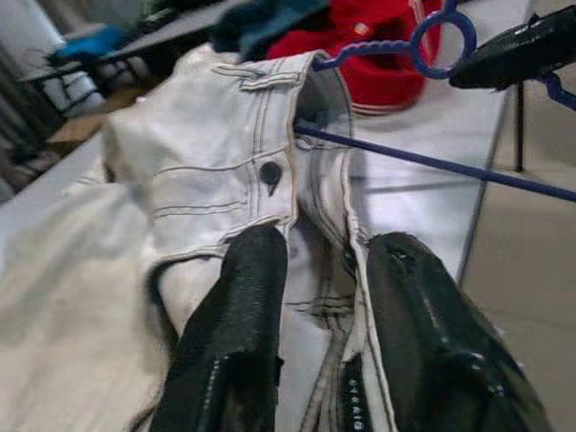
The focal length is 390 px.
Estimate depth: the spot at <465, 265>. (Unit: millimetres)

232 millimetres

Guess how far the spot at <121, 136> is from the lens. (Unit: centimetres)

30.9 centimetres

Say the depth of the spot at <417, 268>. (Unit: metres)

0.075 metres

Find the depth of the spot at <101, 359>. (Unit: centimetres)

23.9 centimetres

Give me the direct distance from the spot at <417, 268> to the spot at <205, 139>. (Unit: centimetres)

21.9 centimetres

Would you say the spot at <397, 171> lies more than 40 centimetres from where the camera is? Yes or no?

no

